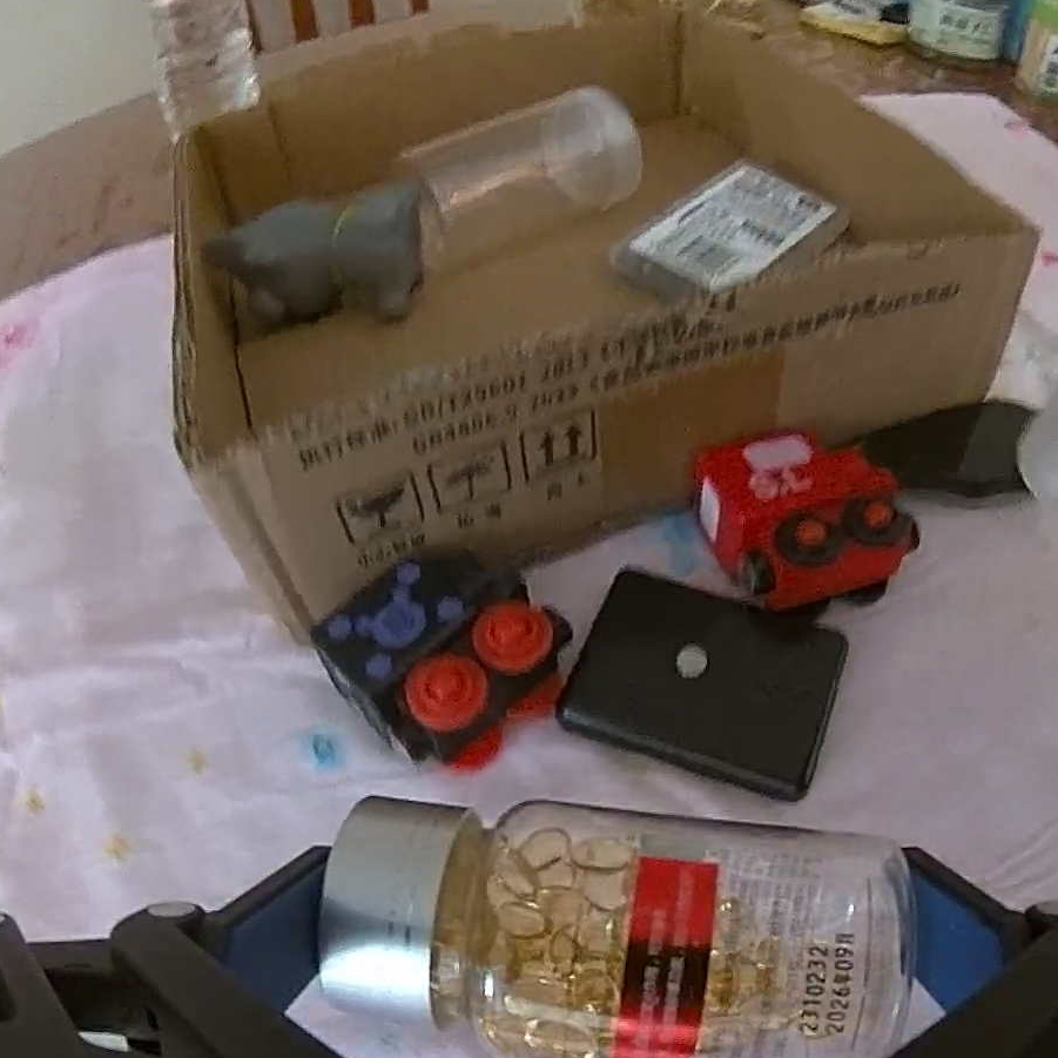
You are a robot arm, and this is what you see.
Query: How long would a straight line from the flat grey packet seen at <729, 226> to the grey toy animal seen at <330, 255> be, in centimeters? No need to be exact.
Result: 15 centimeters
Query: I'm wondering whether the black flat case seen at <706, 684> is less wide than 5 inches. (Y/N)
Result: Y
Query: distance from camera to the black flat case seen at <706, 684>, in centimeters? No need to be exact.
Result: 22 centimeters
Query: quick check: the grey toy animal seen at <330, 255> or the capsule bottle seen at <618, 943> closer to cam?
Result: the capsule bottle
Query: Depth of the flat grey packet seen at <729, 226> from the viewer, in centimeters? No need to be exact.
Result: 30 centimeters
